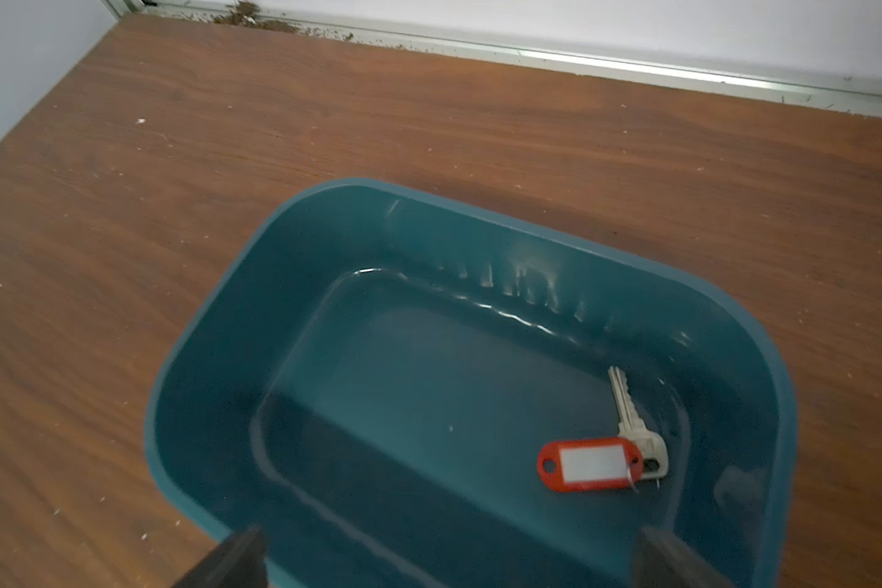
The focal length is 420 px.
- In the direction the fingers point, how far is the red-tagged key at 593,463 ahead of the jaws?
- About 88 millimetres
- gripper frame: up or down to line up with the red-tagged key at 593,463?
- Down
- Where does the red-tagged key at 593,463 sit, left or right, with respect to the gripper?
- Right
